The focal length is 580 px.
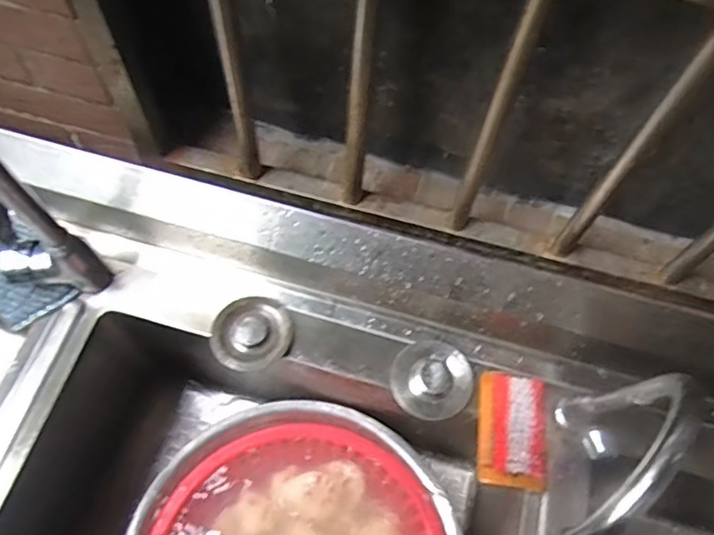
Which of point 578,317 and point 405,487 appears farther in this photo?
point 405,487

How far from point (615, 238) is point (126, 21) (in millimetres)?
514

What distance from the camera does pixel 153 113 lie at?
0.56 metres

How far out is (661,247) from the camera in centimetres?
60.7

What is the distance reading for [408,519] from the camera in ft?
2.31

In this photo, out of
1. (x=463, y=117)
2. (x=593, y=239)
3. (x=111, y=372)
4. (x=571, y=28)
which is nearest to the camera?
(x=571, y=28)

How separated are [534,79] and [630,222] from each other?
0.20 m

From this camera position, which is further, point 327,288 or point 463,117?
point 327,288

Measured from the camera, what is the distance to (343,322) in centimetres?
64.7

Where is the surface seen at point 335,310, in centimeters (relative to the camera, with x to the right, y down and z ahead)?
(-2.4, 4.8, 65.3)

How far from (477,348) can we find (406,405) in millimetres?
99

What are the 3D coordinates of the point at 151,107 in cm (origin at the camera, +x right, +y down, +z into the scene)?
(-19.4, -15.1, 55.1)

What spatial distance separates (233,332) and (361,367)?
0.14 metres

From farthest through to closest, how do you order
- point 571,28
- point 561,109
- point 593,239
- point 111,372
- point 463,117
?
point 111,372 > point 593,239 > point 463,117 > point 561,109 > point 571,28

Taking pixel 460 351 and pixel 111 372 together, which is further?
pixel 111 372

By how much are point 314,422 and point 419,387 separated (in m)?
0.18

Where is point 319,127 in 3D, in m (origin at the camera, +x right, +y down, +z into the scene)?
(-0.041, -0.149, 0.625)

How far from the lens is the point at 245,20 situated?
482 millimetres

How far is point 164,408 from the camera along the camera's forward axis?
813 millimetres

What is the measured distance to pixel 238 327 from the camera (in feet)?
2.07

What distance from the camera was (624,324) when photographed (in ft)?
1.84

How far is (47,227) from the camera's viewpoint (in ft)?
1.82

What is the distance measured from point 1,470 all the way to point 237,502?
258 mm
